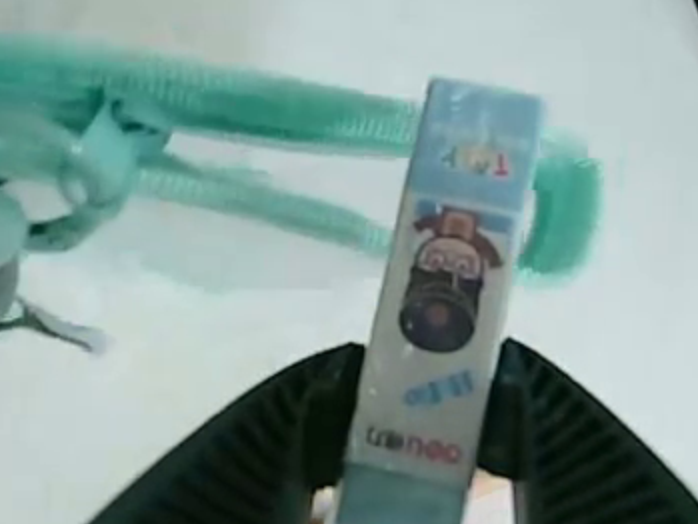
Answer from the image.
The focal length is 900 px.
Between the surface at (463,411) and the small printed blue-and-white rectangular block located at (443,271), what's the distance? Answer: 2.0 centimetres
Who is nearer to the camera, the small printed blue-and-white rectangular block located at (443,271) or the surface at (503,497)? Answer: the small printed blue-and-white rectangular block located at (443,271)
What's the camera depth reading for the surface at (463,411)? Answer: 11.6 centimetres
